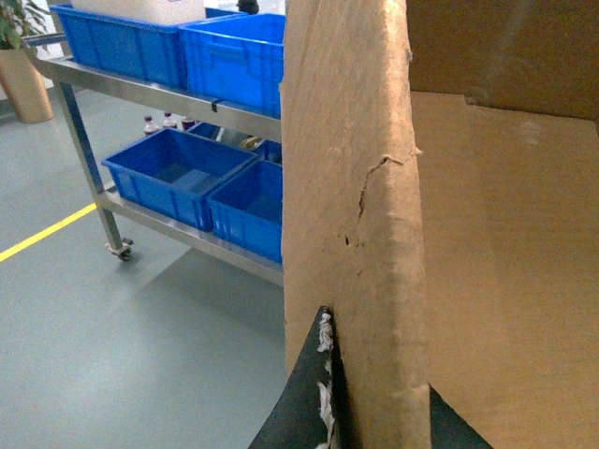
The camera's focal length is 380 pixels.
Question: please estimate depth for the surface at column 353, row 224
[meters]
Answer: 0.077 meters

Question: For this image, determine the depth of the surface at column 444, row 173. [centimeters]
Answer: 29.1 centimeters

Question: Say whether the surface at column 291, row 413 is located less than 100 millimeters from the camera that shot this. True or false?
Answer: true

